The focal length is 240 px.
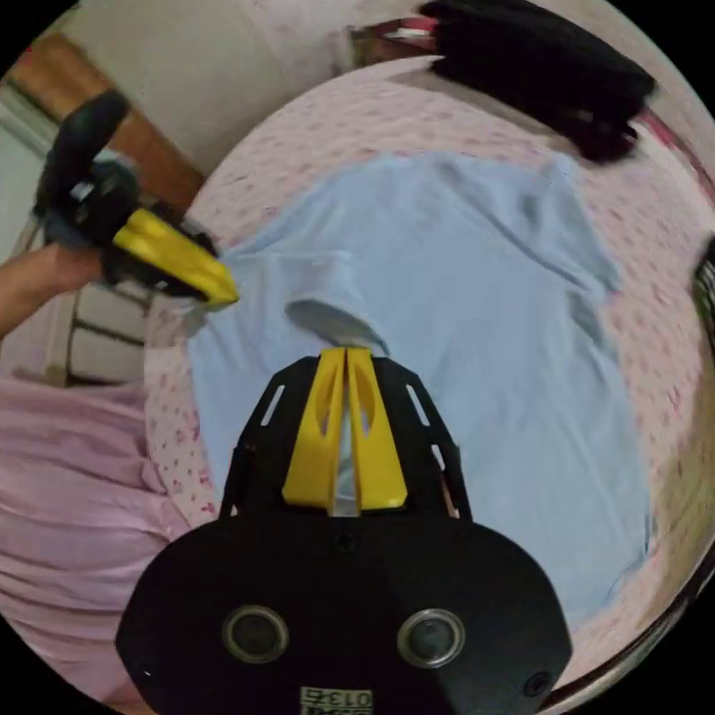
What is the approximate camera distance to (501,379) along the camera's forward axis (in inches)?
5.97

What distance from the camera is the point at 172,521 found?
0.571 feet

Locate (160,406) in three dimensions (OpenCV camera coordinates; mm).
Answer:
(-210, 54, 208)

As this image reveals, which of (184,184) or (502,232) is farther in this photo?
(184,184)

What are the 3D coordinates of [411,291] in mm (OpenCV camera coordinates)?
(41, -49, 178)

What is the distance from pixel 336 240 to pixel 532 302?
6.71 inches

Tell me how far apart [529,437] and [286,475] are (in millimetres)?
158

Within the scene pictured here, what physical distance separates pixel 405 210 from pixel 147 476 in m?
0.379

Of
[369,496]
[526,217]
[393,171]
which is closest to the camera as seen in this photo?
[369,496]

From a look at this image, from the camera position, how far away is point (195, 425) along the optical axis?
193 mm

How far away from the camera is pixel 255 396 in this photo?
18.7cm

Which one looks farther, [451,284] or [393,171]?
[393,171]

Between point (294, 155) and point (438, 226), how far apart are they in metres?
0.228

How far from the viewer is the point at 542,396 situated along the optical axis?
0.143m

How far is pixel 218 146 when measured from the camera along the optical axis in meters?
1.132

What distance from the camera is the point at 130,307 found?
48.6 centimetres

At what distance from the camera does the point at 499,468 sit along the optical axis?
0.138 m

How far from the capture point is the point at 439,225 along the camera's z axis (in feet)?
0.610

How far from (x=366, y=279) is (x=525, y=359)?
0.134 metres

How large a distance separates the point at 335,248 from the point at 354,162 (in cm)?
12.8

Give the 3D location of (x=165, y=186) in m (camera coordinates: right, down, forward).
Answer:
(-1.038, -0.940, 0.880)

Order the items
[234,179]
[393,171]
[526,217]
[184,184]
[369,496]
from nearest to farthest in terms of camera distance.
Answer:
1. [369,496]
2. [526,217]
3. [393,171]
4. [234,179]
5. [184,184]

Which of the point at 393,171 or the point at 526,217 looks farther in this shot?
the point at 393,171
